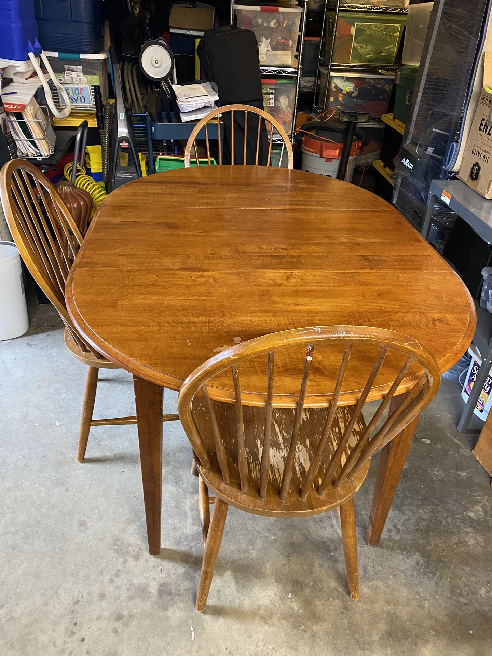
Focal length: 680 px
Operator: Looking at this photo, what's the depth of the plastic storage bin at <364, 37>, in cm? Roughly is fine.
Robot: 384 centimetres
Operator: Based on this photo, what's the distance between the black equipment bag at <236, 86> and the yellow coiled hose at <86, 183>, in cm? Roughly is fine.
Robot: 88 centimetres
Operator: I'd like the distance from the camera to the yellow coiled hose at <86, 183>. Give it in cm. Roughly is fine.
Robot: 332 centimetres
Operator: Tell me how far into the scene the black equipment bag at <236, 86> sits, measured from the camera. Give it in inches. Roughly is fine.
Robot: 131 inches
